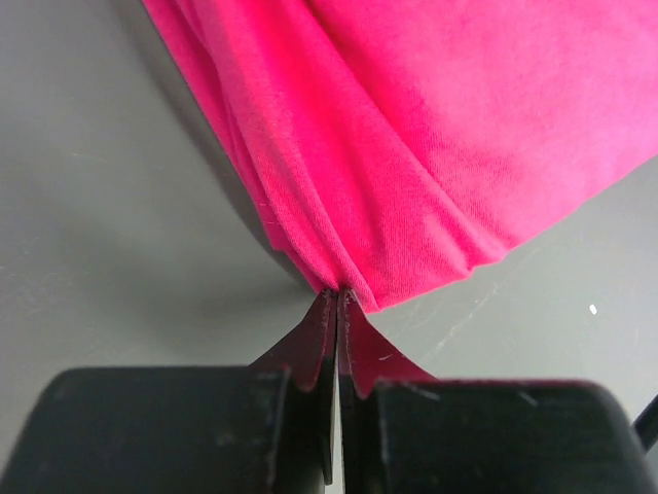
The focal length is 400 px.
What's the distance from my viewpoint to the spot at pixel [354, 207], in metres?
0.135
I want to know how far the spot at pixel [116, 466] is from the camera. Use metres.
0.030
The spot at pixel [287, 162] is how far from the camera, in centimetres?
12.4
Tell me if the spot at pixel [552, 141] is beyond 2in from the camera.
Yes
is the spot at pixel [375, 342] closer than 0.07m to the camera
No
